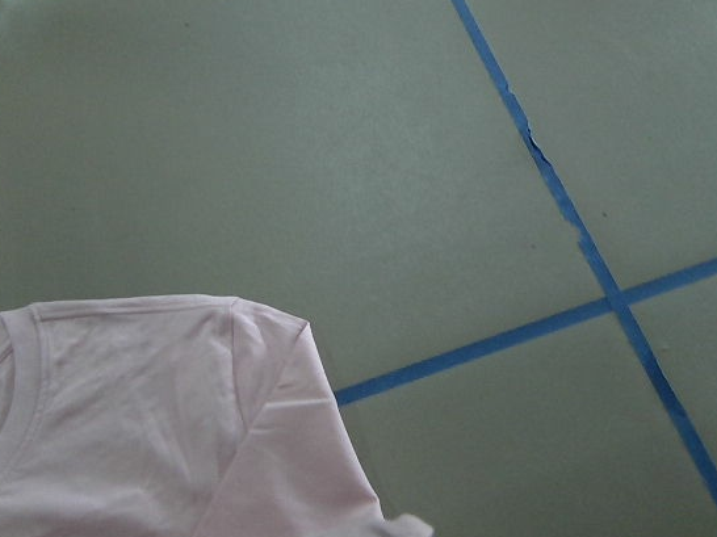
Find the depth of the surface at [289, 7]. Roughly is fine.
=> That's 494 mm.
I want to know how far the surface at [197, 433] is from the camera. Roughly is fine.
=> 363 mm.
the depth at the surface at [264, 332]? Roughly is fine.
=> The surface at [264, 332] sits about 386 mm away.
Determine whether the surface at [709, 16] is positioned at a distance of less than 200 mm from the camera. (Y/N)
=> N
What's the camera's distance to the surface at [560, 373]? Roughly is fine.
=> 368 mm or so.
Say how far the surface at [617, 343] is from the surface at [289, 7]. Roughly is fine.
=> I get 359 mm.
